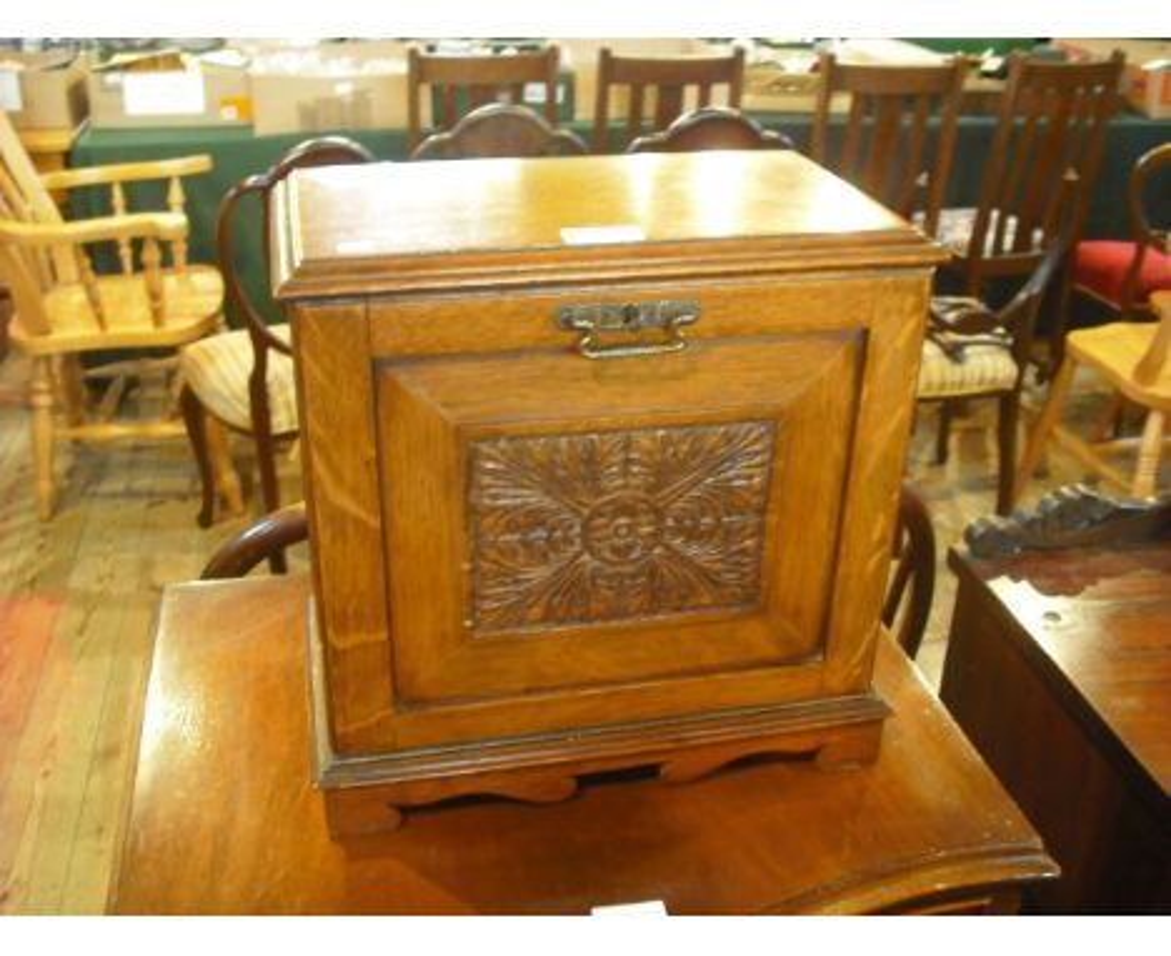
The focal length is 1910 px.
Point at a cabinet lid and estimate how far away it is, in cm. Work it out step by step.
Position in the image: (574, 221)
Endpoints: (273, 231), (934, 246)
Apparent size = √((934 − 273)² + (246 − 231)²) = 661 px
Real size ≈ 43.5 cm
Distance = focal length × real size / apparent size = 1910 × 43.5 / 661 = 125.7 cm
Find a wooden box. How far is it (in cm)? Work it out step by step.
Position in the image: (594, 464)
Endpoints: (389, 824), (749, 153)
Apparent size = √((749 − 389)² + (824 − 153)²) = 761 px
Real size ≈ 51.8 cm
Distance = focal length × real size / apparent size = 1910 × 51.8 / 761 = 130.0 cm
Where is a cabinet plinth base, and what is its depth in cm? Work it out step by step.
Position in the image: (591, 752)
Endpoints: (326, 792), (882, 722)
Apparent size = √((882 − 326)² + (792 − 722)²) = 560 px
Real size ≈ 41.0 cm
Distance = focal length × real size / apparent size = 1910 × 41.0 / 560 = 139.8 cm
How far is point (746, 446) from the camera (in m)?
1.302
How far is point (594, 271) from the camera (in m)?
1.208
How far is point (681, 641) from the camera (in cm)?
137.8
